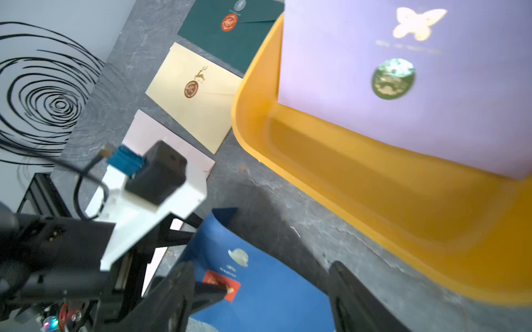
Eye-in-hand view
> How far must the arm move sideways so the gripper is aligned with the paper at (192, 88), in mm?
left by 119
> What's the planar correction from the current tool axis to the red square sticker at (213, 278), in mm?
left by 49, down by 91
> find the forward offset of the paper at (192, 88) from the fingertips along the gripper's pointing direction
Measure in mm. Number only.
273
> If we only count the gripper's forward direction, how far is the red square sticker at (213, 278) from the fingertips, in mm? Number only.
57
